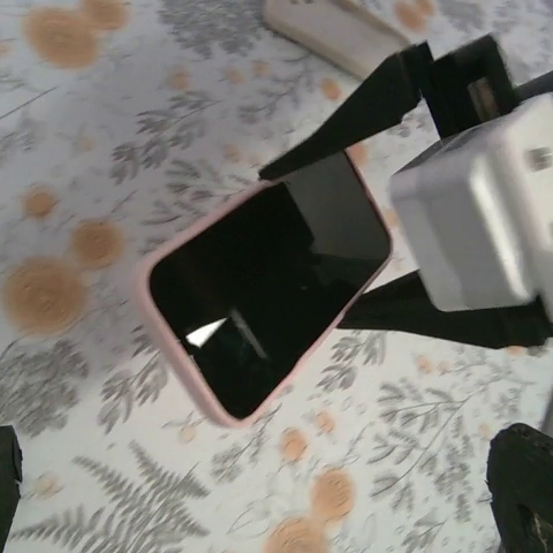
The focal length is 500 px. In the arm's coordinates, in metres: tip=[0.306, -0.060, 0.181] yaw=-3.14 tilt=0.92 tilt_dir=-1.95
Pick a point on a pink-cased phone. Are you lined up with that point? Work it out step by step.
Pink-cased phone: at (153, 323)
Spot straight below the gripper: (97, 471)
Error right in the image ≈ -0.001 m
Error up in the image ≈ 0.049 m
Image right, in the arm's axes = (cos(yaw), sin(yaw)) = (cos(-3.14), sin(-3.14)) = (-1.000, -0.002)
Image up, in the arm's axes = (-sin(yaw), cos(yaw)) = (0.002, -1.000)
Move = error right × image right + error up × image up = -0.001 × (-1.000, -0.002) + 0.049 × (0.002, -1.000) = (0.001, -0.049) m
Goal = tip + move = (0.306, -0.060) + (0.001, -0.049) = (0.307, -0.109) m
Distance to move = √(0.001² + (-0.049)²) = 0.049 m
Lined up (within 0.02 m)? 0.049 ≥ 0.02, so no
